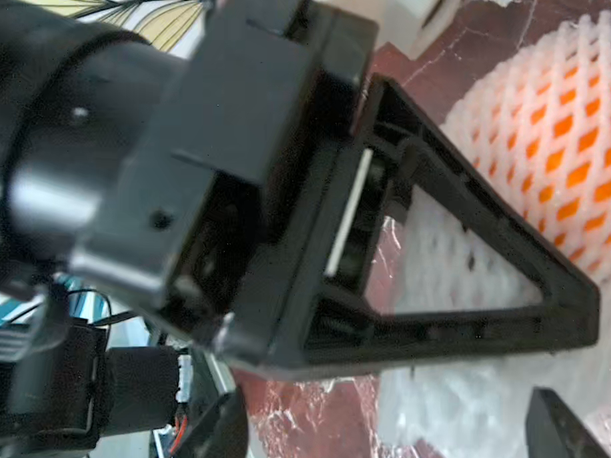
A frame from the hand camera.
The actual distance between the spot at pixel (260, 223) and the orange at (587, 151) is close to ninety-four millimetres.
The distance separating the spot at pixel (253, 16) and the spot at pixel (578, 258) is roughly one hundred millimetres.
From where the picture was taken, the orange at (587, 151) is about one hundred fourteen millimetres away.
